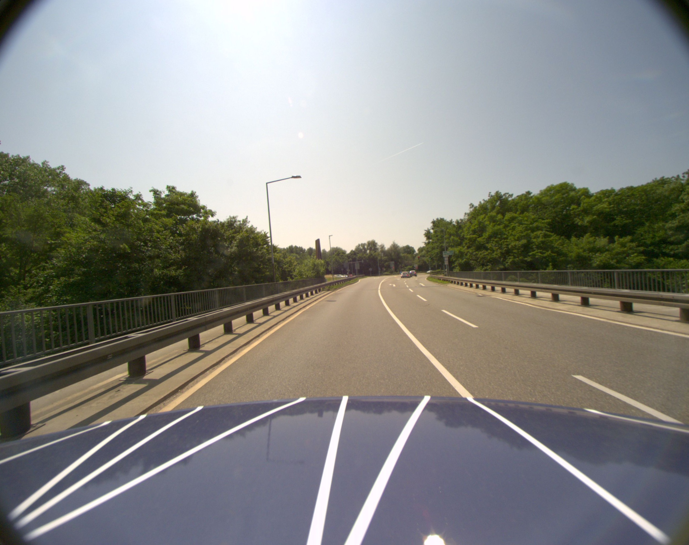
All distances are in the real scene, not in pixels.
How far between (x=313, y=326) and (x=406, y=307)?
13.9 ft

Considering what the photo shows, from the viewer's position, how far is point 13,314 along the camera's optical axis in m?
16.2

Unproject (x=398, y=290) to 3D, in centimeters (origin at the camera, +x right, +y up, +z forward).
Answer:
(394, -115, 1820)

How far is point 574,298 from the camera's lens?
32.1 ft

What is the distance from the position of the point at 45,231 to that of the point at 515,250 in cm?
4634

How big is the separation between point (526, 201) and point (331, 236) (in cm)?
3909

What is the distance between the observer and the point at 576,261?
32569 mm

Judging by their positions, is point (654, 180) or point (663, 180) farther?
point (654, 180)

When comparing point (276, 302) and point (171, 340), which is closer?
point (171, 340)

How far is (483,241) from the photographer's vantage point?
110 ft

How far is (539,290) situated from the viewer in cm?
1006

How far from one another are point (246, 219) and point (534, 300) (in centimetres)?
2139

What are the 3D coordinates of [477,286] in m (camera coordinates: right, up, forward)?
(9.42, -0.83, 17.37)

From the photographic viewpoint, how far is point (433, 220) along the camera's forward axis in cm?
5753

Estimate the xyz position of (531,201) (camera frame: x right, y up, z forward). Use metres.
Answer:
(38.22, 15.19, 49.84)

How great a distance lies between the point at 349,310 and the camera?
31.7ft

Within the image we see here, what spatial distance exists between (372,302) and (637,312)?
28.3 feet

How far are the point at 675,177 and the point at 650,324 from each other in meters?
73.0

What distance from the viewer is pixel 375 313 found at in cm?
897

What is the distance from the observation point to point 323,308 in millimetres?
11662

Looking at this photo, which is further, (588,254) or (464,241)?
(464,241)

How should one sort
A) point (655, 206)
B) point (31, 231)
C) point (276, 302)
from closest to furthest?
point (276, 302), point (31, 231), point (655, 206)

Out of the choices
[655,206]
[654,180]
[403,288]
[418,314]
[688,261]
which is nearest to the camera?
[418,314]
